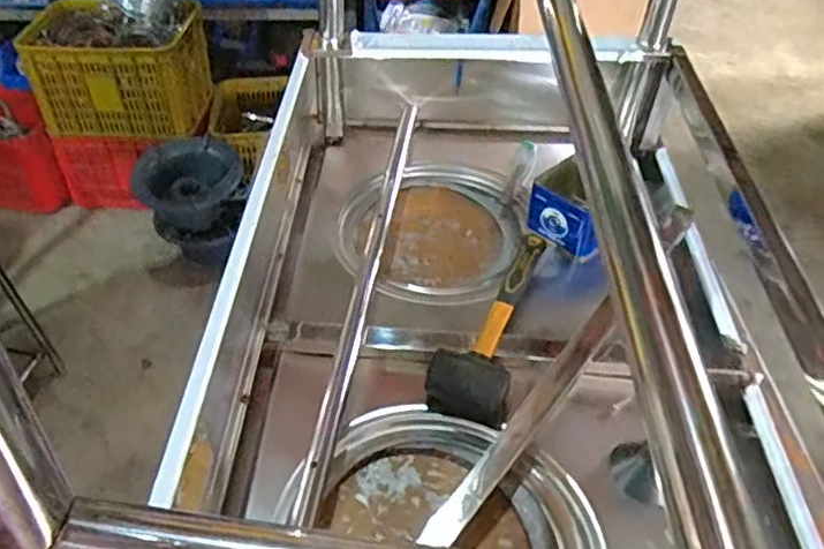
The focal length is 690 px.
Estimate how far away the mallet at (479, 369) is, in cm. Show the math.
Edge pixels: (527, 234), (481, 424)
Real span ≈ 27.1 cm
Apparent span = √((527 - 481)² + (424 - 234)²) = 195 px
Distance from the camera = focal length × real span / apparent span = 690 × 27.1 / 195 = 95.9 cm
